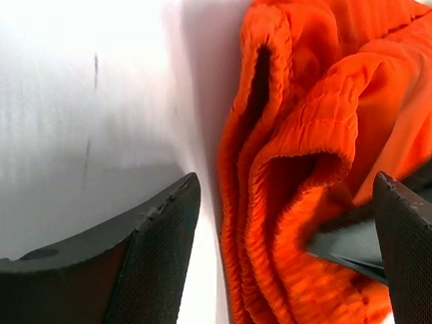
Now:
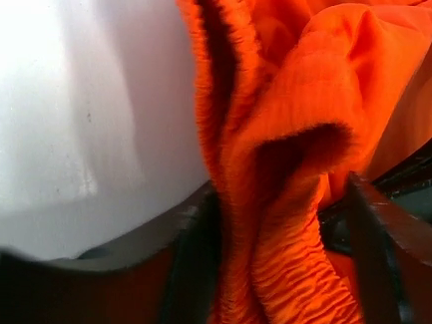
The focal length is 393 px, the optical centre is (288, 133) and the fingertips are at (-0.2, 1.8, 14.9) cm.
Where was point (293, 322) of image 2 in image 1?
[305, 295]
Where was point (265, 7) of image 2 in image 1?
[305, 39]
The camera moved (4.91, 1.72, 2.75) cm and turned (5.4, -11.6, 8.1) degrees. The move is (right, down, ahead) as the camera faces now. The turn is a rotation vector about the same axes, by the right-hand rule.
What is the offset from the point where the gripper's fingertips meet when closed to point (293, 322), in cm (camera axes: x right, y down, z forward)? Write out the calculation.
Match in image 1: (305, 295)
Lens distortion: small
With the camera's turn undone = (305, 295) rotated by (-5.4, 11.6, -8.1) degrees = (417, 337)
Parallax in x = 417 - 293 = 124 px
Pixels from centre = 417 - 288 = 129 px
Depth = (focal length × move right - pixels from centre × move ahead) / parallax = (393 × 4.91 - 129 × 2.75) / 124 = (1929.63 - 354.75) / 124 = 1574.88 / 124 = 12.7 cm
Right of the camera = (x - centre x) × depth / focal length = (293 - 288) × 12.7 / 393 = 0.2 cm
Down from the camera = (y - centre y) × depth / focal length = (322 - 133) × 12.7 / 393 = 6.1 cm
From the fingertips = (right, down, depth) - fingertips = (0.2, 6.1, 12.7) - (-0.2, 1.8, 14.9) = (0.4, 4.3, -2.2) cm
Would closing now pinch that exact spot? maybe
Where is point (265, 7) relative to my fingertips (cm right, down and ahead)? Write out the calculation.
Match in image 1: (305, 39)
Lens distortion: small
With the camera's turn undone = (305, 39) rotated by (-5.4, 11.6, -8.1) degrees = (374, 68)
Parallax in x = 374 - 265 = 109 px
Pixels from centre = 374 - 288 = 86 px
Depth = (focal length × move right - pixels from centre × move ahead) / parallax = (393 × 4.91 - 86 × 2.75) / 109 = (1929.63 - 236.5) / 109 = 1693.13 / 109 = 15.5 cm
Right of the camera = (x - centre x) × depth / focal length = (265 - 288) × 15.5 / 393 = -0.9 cm
Down from the camera = (y - centre y) × depth / focal length = (7 - 133) × 15.5 / 393 = -5.0 cm
From the fingertips = (right, down, depth) - fingertips = (-0.9, -5.0, 15.5) - (-0.2, 1.8, 14.9) = (-0.7, -6.8, 0.6) cm
Would closing now pinch that exact spot? no
